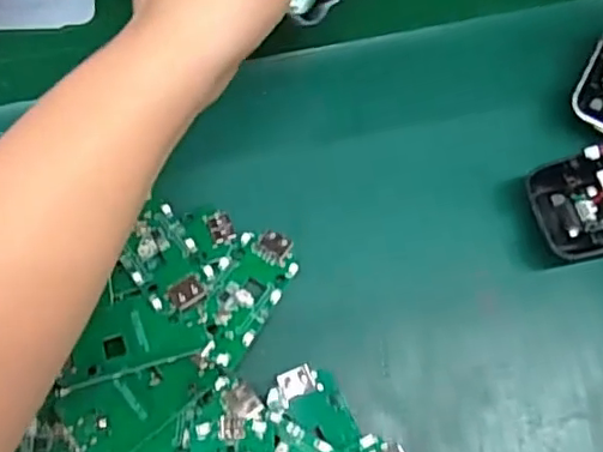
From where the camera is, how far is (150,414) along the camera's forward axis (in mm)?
264

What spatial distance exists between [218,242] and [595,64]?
0.190 meters

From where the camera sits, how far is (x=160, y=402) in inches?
10.54

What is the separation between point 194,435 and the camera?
268 mm

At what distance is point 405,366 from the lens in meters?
0.301

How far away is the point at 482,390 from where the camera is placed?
0.300 meters

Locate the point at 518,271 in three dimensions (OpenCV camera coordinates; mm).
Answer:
(92, 19, 312)

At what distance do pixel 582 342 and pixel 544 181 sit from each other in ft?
0.230

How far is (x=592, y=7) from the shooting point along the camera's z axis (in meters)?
0.335

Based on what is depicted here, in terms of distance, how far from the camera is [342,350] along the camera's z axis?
30.1 centimetres

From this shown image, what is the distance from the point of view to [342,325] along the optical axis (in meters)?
0.304

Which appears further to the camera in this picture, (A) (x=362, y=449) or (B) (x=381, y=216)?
(B) (x=381, y=216)

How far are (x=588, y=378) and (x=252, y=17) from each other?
20.3cm

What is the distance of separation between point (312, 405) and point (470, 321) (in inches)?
3.01

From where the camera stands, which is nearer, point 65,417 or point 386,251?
point 65,417

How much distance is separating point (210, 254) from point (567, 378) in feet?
0.514

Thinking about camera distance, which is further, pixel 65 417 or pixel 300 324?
pixel 300 324

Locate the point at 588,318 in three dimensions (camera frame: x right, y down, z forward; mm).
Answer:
(121, 39, 315)

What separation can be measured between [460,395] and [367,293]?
5.5 cm

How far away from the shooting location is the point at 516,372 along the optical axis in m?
0.303

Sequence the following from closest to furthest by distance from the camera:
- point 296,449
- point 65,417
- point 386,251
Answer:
point 65,417
point 296,449
point 386,251

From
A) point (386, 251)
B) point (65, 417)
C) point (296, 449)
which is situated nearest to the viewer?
point (65, 417)

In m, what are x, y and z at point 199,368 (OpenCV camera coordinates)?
(-0.041, 0.056, 0.278)
